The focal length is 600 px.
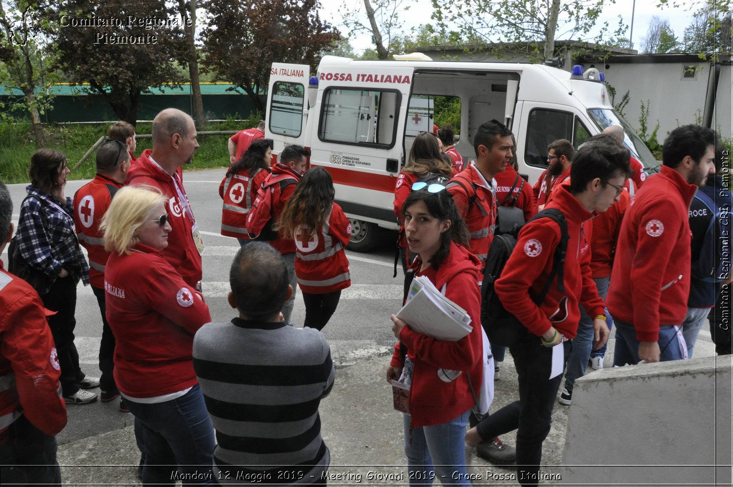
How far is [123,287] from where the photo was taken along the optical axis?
267 cm

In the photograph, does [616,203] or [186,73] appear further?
[186,73]

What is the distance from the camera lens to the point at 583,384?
2.56m

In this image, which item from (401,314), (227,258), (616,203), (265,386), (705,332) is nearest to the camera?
(265,386)

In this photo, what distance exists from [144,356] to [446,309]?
4.60 feet

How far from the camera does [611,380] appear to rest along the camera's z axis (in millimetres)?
2500

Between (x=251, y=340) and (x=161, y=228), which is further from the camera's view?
(x=161, y=228)

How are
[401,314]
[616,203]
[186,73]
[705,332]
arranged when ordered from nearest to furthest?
[401,314]
[616,203]
[705,332]
[186,73]

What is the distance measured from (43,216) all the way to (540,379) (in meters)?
3.48

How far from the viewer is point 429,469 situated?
2.97 meters

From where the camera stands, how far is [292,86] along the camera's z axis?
9.97 m

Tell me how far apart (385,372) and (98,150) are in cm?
286

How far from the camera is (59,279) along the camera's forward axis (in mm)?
4363

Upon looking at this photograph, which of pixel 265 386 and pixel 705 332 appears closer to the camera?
pixel 265 386

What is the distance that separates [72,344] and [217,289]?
2.81m

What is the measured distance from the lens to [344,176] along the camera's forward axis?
880cm

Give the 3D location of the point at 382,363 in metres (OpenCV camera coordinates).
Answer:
(0.14, 1.05, 5.26)

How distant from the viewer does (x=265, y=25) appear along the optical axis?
24.6 m

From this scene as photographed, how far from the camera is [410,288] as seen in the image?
2.59 meters

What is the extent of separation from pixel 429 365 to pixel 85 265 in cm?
296

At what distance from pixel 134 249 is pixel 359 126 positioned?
6189 millimetres

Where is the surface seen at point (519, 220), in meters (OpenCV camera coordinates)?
(1.18, -0.18, 4.62)

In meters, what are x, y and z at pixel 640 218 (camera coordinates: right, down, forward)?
(1.44, -0.13, 3.15)
